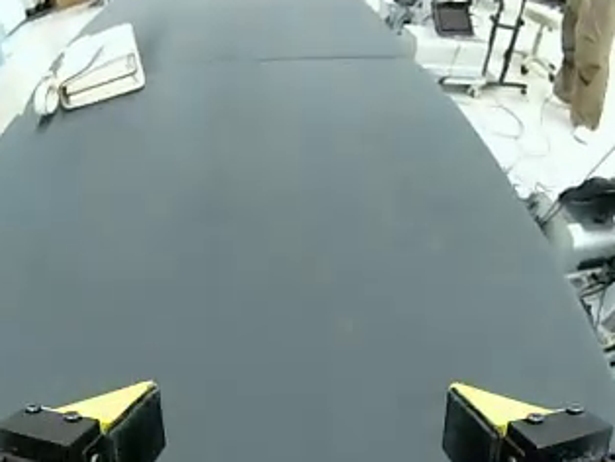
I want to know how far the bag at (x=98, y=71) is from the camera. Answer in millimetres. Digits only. 559
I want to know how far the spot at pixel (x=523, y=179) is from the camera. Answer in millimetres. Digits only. 1577
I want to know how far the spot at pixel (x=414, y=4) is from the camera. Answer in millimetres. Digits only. 2109
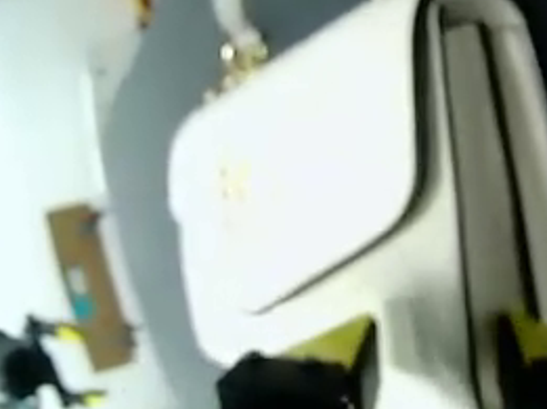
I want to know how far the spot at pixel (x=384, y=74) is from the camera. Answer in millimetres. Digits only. 106
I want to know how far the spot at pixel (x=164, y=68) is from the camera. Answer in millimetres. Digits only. 440
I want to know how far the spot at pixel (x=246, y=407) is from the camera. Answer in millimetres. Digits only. 83
